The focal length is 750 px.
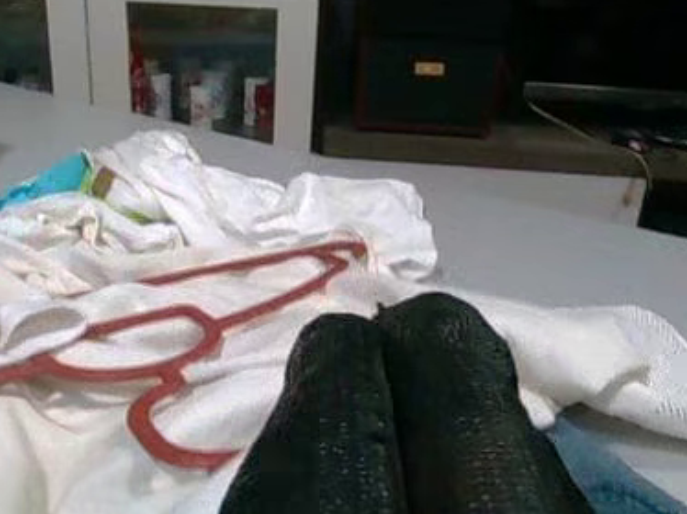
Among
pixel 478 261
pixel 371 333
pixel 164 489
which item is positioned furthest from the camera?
pixel 478 261

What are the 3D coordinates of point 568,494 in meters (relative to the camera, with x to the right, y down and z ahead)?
(0.020, 0.022, 0.068)

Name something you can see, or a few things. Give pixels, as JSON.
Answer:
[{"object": "hanger", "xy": [164, 349]}]

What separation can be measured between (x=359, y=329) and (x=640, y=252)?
546mm

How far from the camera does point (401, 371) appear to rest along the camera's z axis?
84 millimetres

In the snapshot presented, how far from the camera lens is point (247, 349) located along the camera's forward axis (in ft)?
1.074

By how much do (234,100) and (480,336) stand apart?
1376 millimetres

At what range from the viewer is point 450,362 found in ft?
0.272

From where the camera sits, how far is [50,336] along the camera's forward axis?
0.332 m

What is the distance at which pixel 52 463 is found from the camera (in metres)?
0.261

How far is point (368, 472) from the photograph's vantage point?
6.4cm

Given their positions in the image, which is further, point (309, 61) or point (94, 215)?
point (309, 61)

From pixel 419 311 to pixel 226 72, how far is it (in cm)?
134.2

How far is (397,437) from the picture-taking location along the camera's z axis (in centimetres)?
7.4

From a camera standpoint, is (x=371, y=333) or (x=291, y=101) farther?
(x=291, y=101)

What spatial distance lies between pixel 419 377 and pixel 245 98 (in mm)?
1372

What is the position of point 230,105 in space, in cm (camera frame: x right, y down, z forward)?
(-21.7, -29.2, 141.4)

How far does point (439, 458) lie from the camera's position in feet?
0.219
